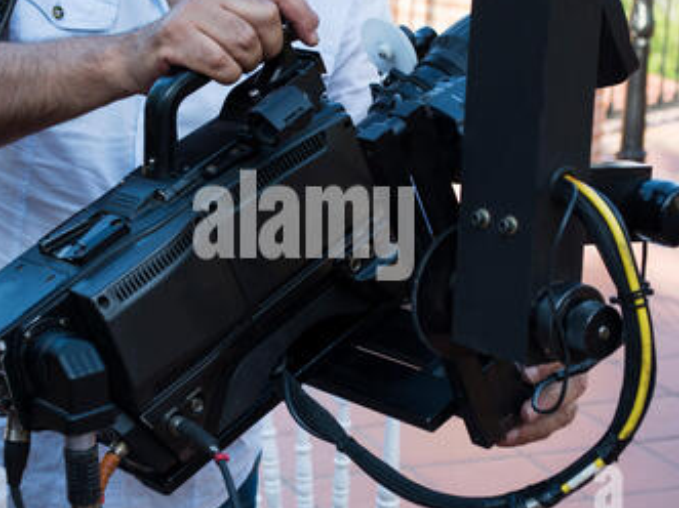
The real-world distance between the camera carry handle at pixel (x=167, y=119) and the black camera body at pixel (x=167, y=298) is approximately 0.5 feet.
